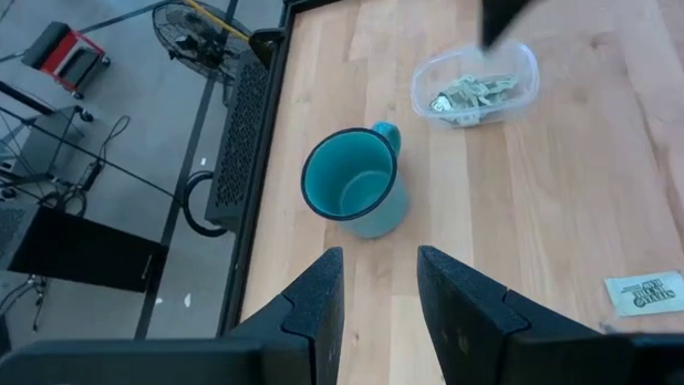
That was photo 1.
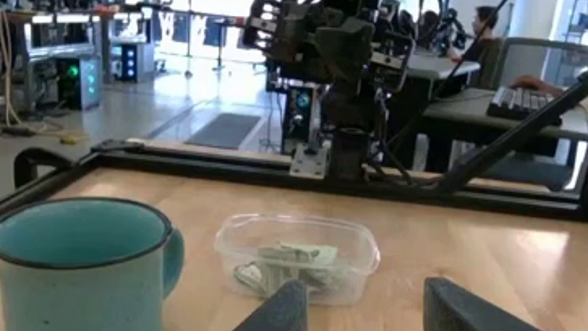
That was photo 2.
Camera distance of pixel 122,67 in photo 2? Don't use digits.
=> one hundred ninety-two inches
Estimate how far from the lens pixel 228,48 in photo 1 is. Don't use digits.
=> seventy-one inches
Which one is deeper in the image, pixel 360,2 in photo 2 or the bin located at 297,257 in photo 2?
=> pixel 360,2 in photo 2
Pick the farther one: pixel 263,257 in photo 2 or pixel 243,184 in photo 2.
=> pixel 243,184 in photo 2
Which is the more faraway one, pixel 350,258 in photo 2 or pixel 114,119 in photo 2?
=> pixel 114,119 in photo 2
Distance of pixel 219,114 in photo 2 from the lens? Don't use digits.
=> one hundred seventy-three inches
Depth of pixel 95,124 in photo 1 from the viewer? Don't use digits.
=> ninety-seven inches
